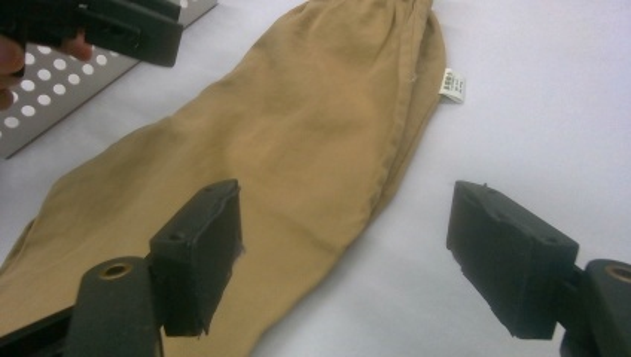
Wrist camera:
the small white label @ <451, 84> camera range	23 centimeters
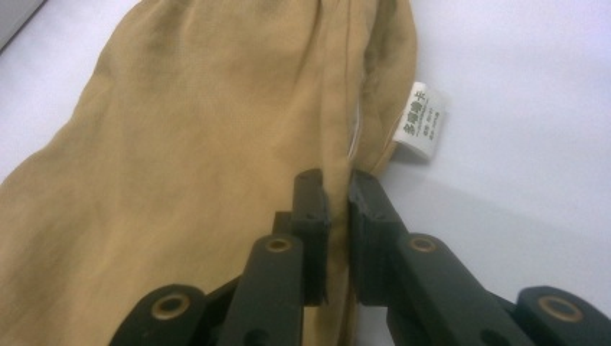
the spot at pixel <558, 248> camera range	10 centimeters
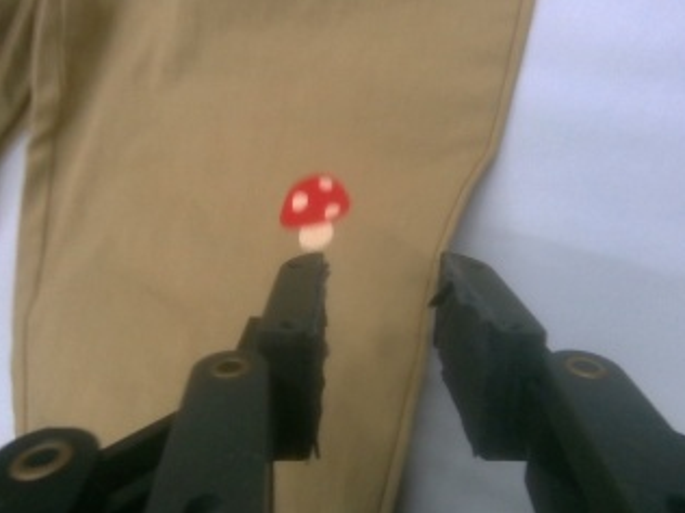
the red mushroom @ <315, 204> camera range	16 centimeters
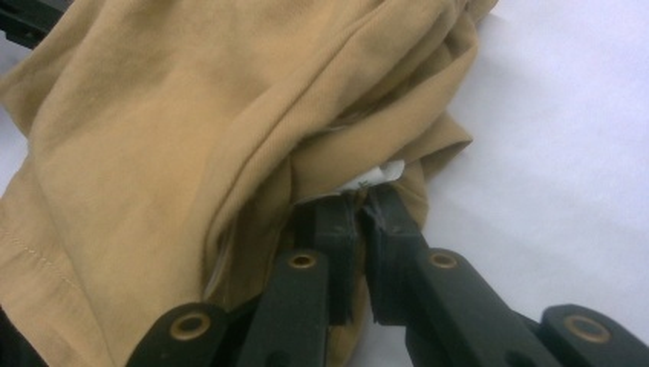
the small white tag @ <383, 173> camera range	9 centimeters
